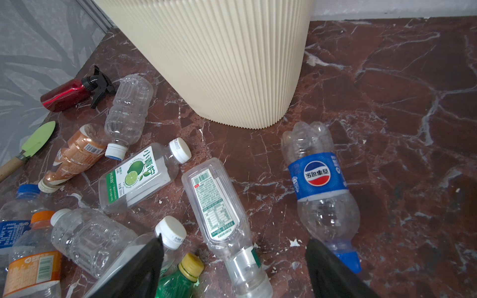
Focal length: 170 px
**Question:** After rotating the image 180 degrees, does the white-green label @ [221, 204] appear to the left of the blue-labelled bottle @ [320, 180]?
**Answer:** No.

**Question:** Could a small leftward step, from the camera's view, help line the gripper up with the blue-labelled bottle @ [320, 180]?
**Answer:** No.

